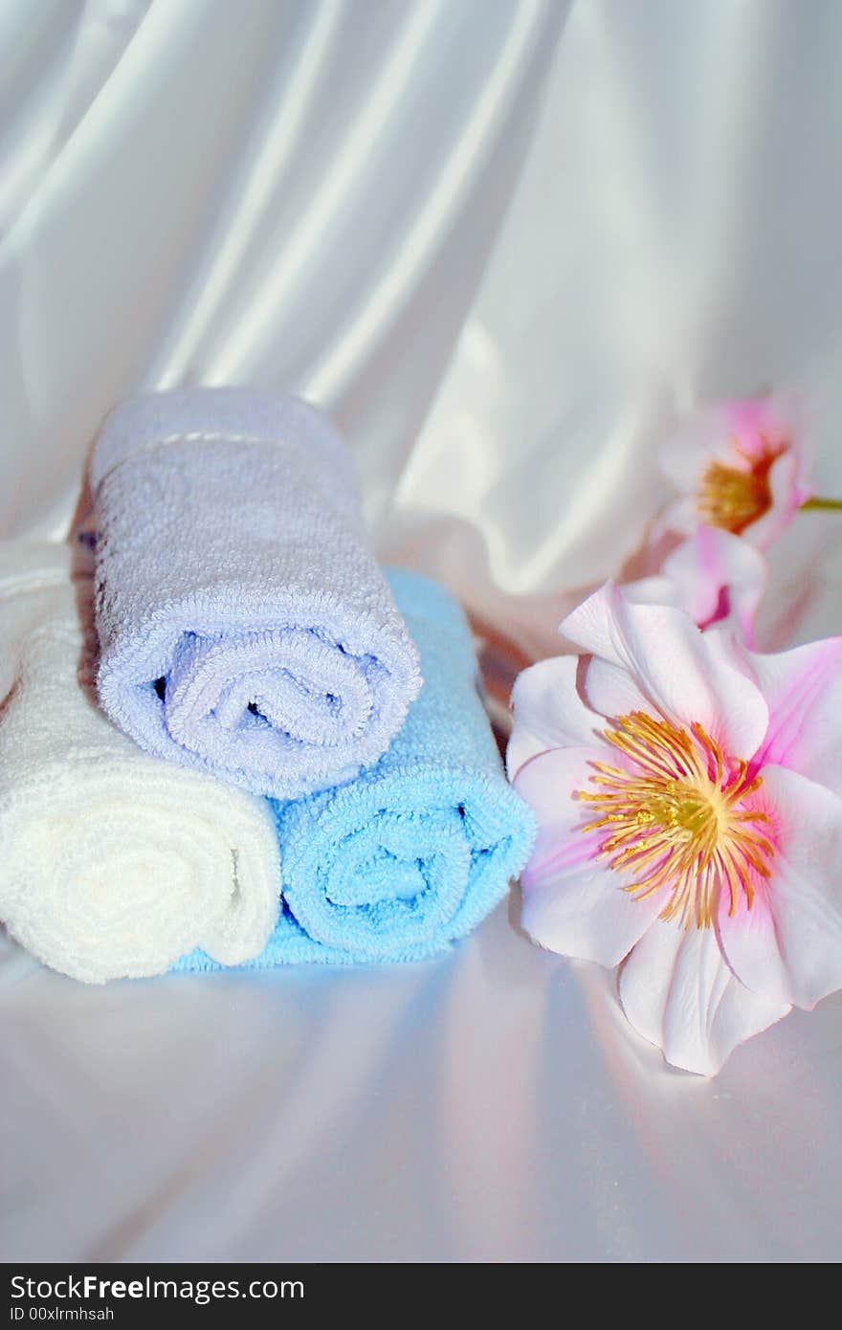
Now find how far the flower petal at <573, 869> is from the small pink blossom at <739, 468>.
16.1 centimeters
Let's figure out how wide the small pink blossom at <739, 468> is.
5.2 centimeters
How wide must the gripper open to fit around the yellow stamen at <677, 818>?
5.3 centimeters
